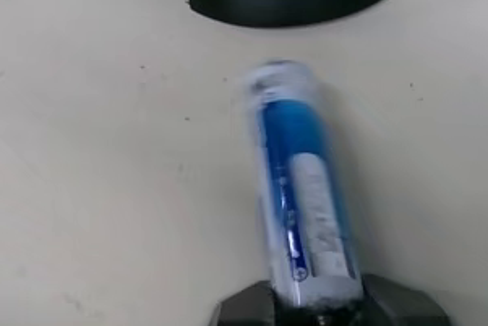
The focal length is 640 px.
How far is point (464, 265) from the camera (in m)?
0.104
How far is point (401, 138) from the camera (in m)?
0.120
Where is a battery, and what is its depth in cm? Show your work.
Position in the image: (302, 208)
Edge pixels: (261, 195), (334, 178)
Size in the image = √((334 - 261)² + (195 - 178)²) = 75 px
Physical size ≈ 1.2 cm
Distance from the camera = focal length · physical size / size in the image = 640 · 1.2 / 75 = 10.2 cm
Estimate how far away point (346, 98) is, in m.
0.127
